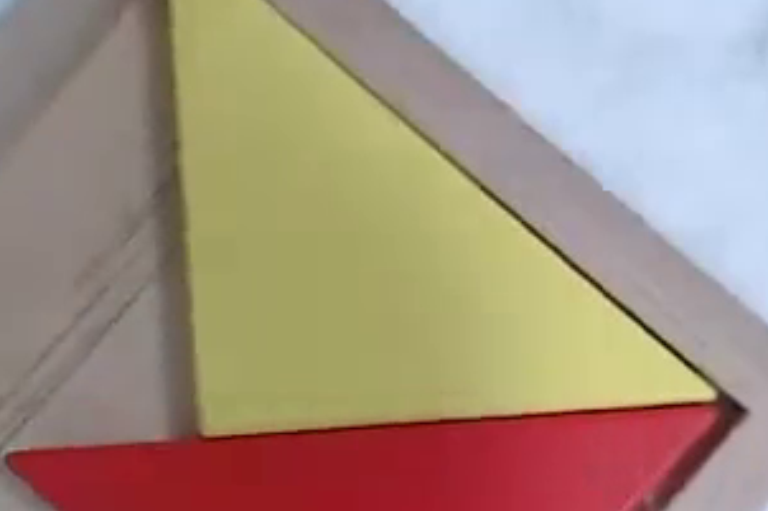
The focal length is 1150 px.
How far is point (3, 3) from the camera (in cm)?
17.9
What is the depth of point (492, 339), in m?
0.17
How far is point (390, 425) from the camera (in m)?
0.17
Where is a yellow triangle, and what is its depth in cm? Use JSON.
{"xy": [364, 283], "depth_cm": 16.9}
